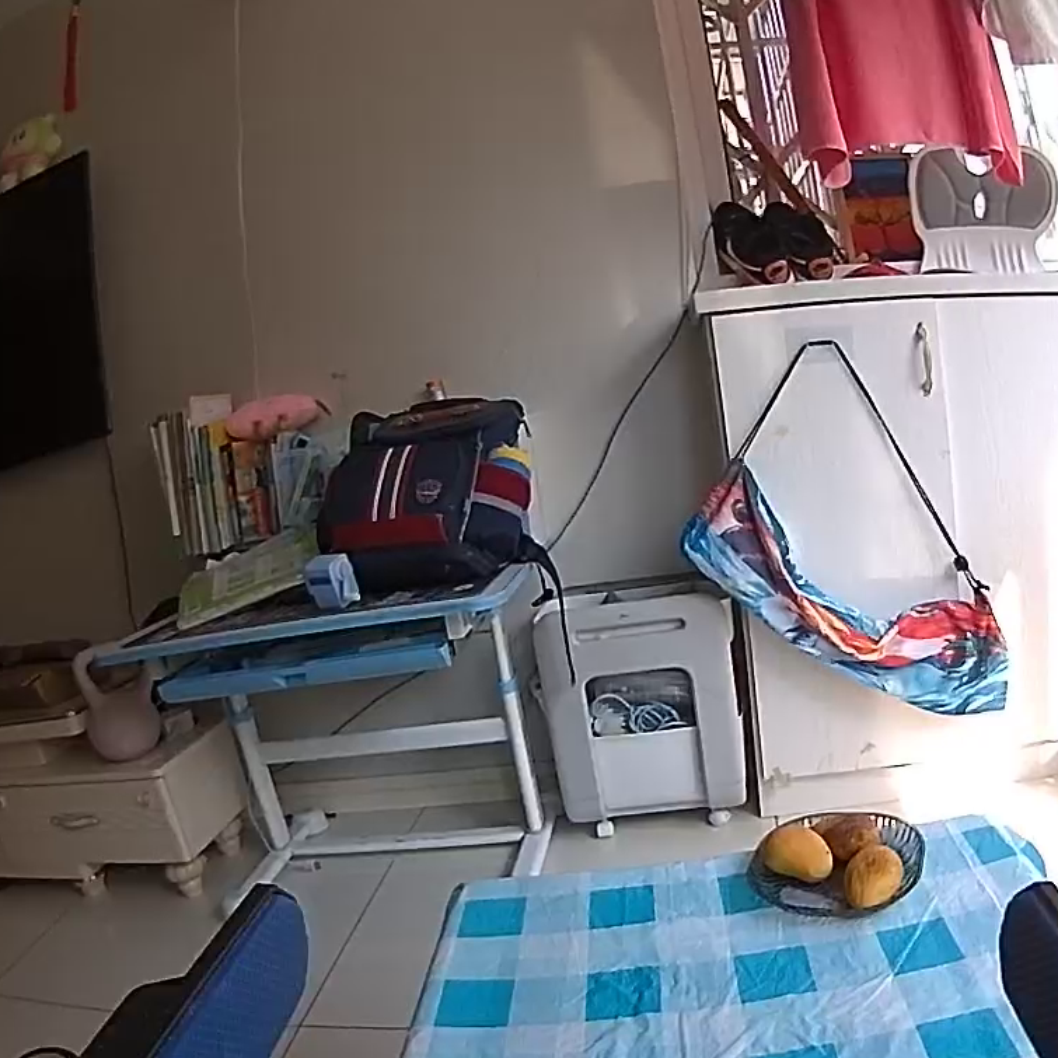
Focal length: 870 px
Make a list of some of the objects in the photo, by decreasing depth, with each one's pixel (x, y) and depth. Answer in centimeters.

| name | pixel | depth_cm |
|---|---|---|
| dark blue backpack | [436, 493] | 130.6 |
| brown round fruit | [845, 835] | 71.3 |
| brown round fruit | [793, 852] | 70.4 |
| black wire bowl | [826, 898] | 66.9 |
| brown round fruit | [873, 877] | 65.0 |

